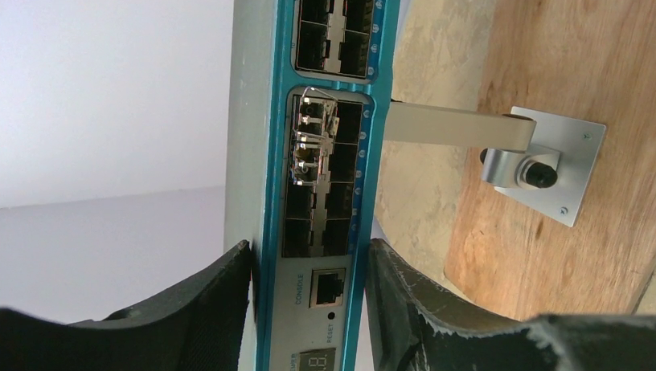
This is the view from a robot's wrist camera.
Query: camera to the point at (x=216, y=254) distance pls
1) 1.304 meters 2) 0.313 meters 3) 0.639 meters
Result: 3
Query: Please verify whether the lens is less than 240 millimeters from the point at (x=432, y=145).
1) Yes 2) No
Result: 2
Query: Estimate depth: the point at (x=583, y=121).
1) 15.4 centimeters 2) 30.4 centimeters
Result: 2
